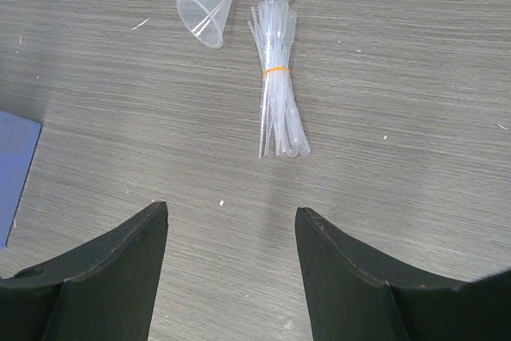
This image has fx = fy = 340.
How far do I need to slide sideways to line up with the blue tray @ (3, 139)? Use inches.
My estimate is 10.5 in to the left.

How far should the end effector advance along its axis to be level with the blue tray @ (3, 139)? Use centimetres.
That'd be 19.6 cm.

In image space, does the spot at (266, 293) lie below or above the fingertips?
The spot at (266, 293) appears below the fingertips in the camera image.

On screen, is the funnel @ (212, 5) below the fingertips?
No.

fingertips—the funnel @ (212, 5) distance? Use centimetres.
28.4 cm, roughly.

